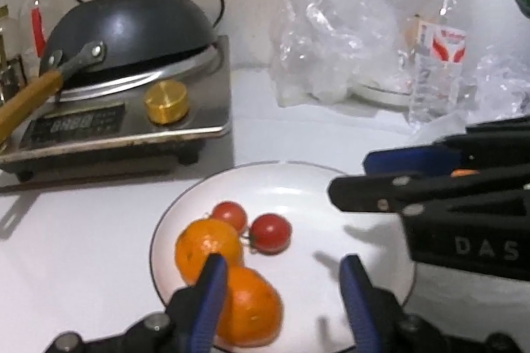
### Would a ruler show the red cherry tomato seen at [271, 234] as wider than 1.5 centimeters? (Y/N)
Y

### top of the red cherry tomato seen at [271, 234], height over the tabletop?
Its top is 3.2 centimeters up.

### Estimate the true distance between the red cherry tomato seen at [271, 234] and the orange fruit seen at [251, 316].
Just about 7.5 centimeters.

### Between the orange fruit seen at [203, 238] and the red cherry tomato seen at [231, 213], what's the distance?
roughly 4.8 centimeters

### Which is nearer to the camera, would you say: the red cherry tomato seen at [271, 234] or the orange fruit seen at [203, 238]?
The orange fruit is closer.

